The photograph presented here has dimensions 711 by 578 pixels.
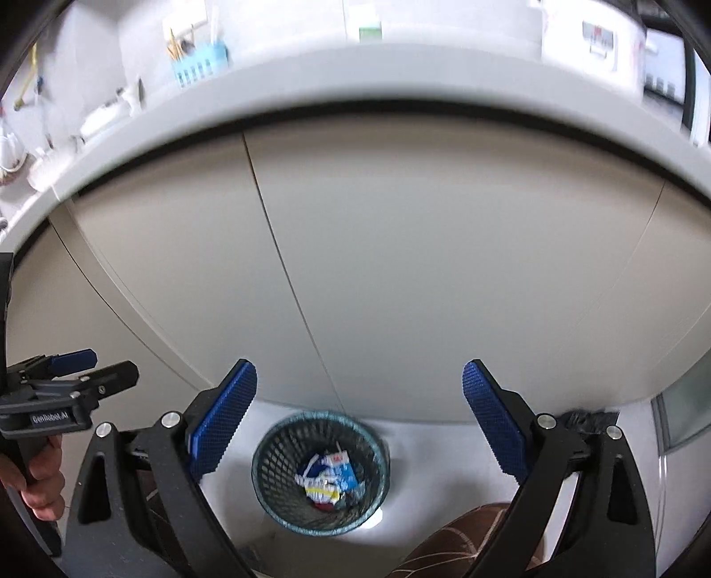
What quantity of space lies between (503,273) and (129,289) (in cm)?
61.8

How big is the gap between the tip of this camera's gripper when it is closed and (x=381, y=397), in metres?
0.444

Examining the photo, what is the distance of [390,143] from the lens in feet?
0.569

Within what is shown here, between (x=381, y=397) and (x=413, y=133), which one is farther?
(x=381, y=397)

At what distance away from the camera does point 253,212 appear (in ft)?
0.777

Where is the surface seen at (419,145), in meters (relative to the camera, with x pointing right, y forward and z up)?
(0.040, 0.171, 0.102)

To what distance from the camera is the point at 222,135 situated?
0.178 metres

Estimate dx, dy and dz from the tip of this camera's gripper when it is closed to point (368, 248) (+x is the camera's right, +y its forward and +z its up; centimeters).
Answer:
(0.5, 12.2, 7.5)

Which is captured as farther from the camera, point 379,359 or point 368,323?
point 379,359

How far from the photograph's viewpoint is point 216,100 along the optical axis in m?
0.140

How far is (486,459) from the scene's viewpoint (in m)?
0.627

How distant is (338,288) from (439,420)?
525 mm

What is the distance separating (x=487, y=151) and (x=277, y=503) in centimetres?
67.9

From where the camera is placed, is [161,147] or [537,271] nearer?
[161,147]

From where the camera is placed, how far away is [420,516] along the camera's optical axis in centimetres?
54.3

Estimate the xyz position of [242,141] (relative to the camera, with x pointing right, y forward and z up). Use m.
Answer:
(-0.097, 0.184, 0.120)

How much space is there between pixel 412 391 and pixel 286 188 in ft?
1.390

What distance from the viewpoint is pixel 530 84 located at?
0.107 m

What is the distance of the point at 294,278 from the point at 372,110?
0.643 feet

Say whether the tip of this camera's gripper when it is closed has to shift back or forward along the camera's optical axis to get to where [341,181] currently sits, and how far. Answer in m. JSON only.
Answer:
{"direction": "forward", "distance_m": 0.074}

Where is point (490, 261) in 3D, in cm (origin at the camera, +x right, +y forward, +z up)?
(12.0, 23.6, 2.7)

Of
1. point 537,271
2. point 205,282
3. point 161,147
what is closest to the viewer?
point 161,147

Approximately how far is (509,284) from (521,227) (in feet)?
0.233

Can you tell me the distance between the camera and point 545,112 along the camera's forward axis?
0.389ft

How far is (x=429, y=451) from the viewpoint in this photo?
0.668 meters

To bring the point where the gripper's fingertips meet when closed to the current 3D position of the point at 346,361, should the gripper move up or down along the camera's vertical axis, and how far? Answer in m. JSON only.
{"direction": "down", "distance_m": 0.078}

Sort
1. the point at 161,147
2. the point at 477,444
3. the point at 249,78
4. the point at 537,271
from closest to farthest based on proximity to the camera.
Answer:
1. the point at 249,78
2. the point at 161,147
3. the point at 537,271
4. the point at 477,444
